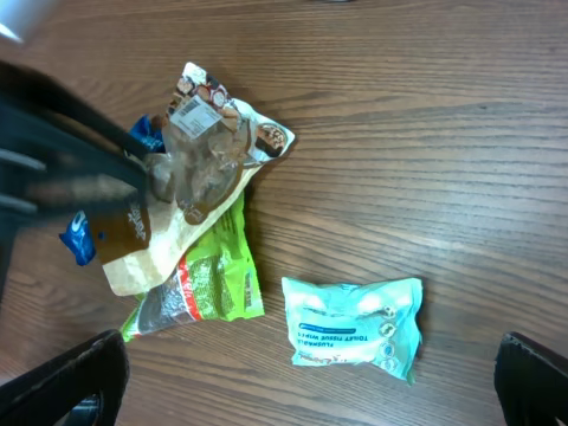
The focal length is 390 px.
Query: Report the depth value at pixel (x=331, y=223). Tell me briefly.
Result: Pixel (x=331, y=223) lies at roughly 36.1 centimeters from the camera.
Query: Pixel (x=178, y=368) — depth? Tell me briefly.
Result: In camera coordinates, pixel (x=178, y=368) has a depth of 43.4 centimeters.
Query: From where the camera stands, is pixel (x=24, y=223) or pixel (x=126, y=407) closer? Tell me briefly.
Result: Of pixel (x=24, y=223) and pixel (x=126, y=407), the camera is closer to pixel (x=24, y=223).
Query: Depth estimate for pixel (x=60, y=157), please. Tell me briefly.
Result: The depth of pixel (x=60, y=157) is 20.0 centimeters.
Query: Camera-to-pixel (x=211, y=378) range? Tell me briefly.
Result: The range from the camera to pixel (x=211, y=378) is 41.3 centimeters.
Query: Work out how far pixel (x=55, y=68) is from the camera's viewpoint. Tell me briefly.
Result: Along the camera's viewing axis, pixel (x=55, y=68) is 57.6 centimeters out.
